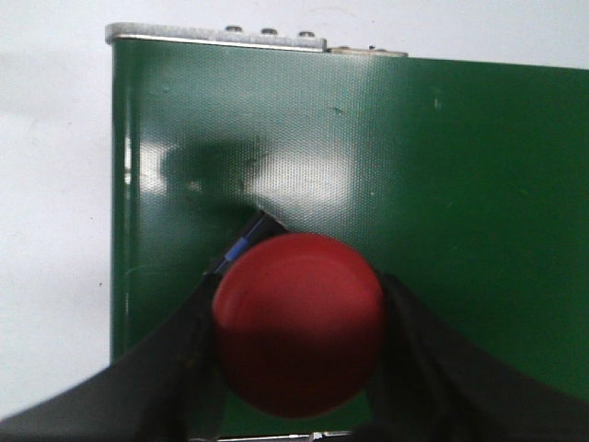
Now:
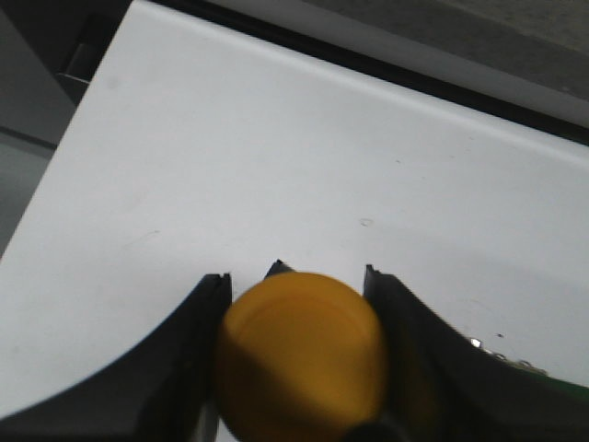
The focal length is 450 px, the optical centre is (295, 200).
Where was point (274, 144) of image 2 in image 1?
out of view
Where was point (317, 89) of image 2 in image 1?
out of view
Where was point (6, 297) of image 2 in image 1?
out of view
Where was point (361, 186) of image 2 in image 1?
out of view
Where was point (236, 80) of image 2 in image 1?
out of view
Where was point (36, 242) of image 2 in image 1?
out of view
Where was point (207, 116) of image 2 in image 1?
out of view
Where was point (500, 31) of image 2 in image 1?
out of view
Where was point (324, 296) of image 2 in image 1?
moved
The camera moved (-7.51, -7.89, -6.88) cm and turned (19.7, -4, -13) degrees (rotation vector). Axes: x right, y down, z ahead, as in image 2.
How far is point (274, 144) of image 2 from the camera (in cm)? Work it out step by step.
Same point in image 1: out of view, so can't triangulate
Depth by eye ≈ 34.1 cm
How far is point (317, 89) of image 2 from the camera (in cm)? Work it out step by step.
Same point in image 1: out of view, so can't triangulate
Depth by eye ≈ 35.5 cm
